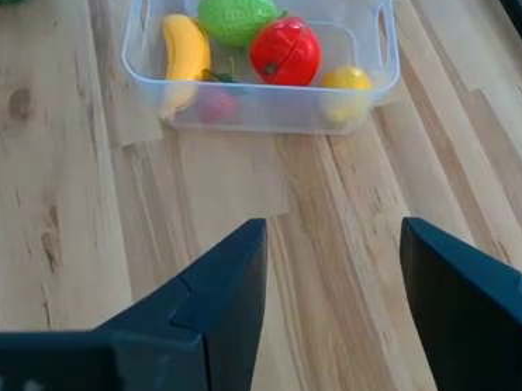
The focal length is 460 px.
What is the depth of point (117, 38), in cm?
41.8
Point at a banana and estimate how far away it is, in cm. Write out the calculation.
Location: (183, 35)
Edges: (167, 65), (209, 67)
Span in pixels = √((209 - 167)² + (67 - 65)²) = 42 px
Real span ≈ 3.5 cm
Depth = focal length · real span / span in pixels = 460 · 3.5 / 42 = 38.3 cm
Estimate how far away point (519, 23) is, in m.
0.47
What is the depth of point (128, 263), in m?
0.33
